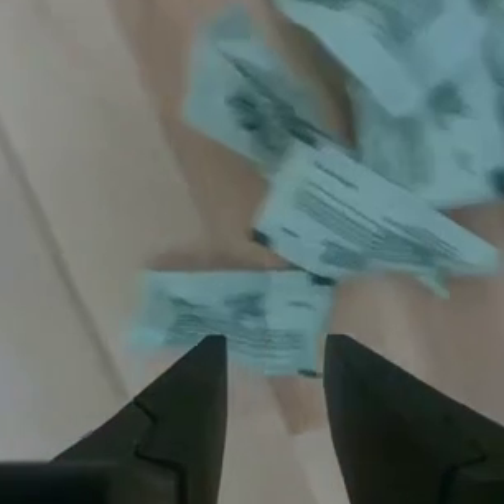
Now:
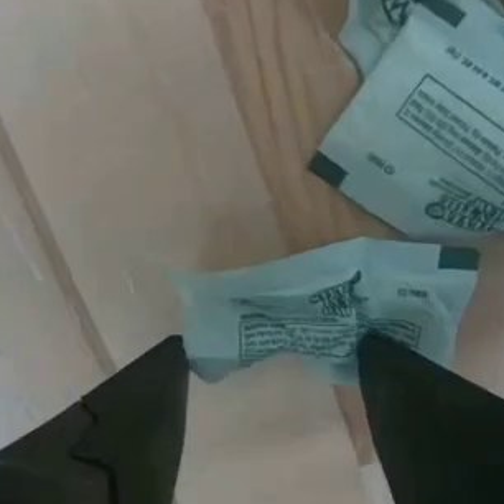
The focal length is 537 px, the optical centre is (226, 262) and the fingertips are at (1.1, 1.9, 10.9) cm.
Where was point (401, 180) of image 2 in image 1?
[303, 242]
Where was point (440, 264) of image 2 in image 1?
[319, 286]
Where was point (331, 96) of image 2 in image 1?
[249, 190]
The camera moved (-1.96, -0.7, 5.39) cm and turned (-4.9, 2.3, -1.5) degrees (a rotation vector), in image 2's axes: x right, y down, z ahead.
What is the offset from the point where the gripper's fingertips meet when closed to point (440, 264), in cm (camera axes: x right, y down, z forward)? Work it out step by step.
Same point in image 1: (319, 286)
Lens distortion: small
With the camera's turn undone = (319, 286) rotated by (4.9, -2.3, 1.5) degrees = (297, 242)
Disparity in x = 297 - 440 = -143 px
Pixels from centre = 297 - 226 = 71 px
Depth = (focal length × move right - pixels from centre × move ahead) / disparity = (537 × (-1.96) - 71 × 5.39) / (-143) = (-1052.52 - 382.69) / (-143) = -1435.21 / (-143) = 10.0 cm
Right of the camera = (x - centre x) × depth / focal length = (440 - 226) × 10.0 / 537 = 4.0 cm
Down from the camera = (y - centre y) × depth / focal length = (264 - 262) × 10.0 / 537 = 0.0 cm
From the fingertips = (right, down, depth) - fingertips = (4.0, 0.0, 10.0) - (1.1, 1.9, 10.9) = (2.9, -1.9, -0.9) cm
Between the fingers? no
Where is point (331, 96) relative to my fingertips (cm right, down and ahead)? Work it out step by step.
Same point in image 1: (249, 190)
Lens distortion: small
With the camera's turn undone = (249, 190) rotated by (4.9, -2.3, 1.5) degrees = (230, 143)
Disparity in x = 230 - 331 = -101 px
Pixels from centre = 230 - 226 = 4 px
Depth = (focal length × move right - pixels from centre × move ahead) / disparity = (537 × (-1.96) - 4 × 5.39) / (-101) = (-1052.52 - 21.56) / (-101) = -1074.08 / (-101) = 10.6 cm
Right of the camera = (x - centre x) × depth / focal length = (331 - 226) × 10.6 / 537 = 2.1 cm
Down from the camera = (y - centre y) × depth / focal length = (96 - 262) × 10.6 / 537 = -3.3 cm
From the fingertips = (right, down, depth) - fingertips = (2.1, -3.3, 10.6) - (1.1, 1.9, 10.9) = (1.0, -5.2, -0.3) cm
Between the fingers? no
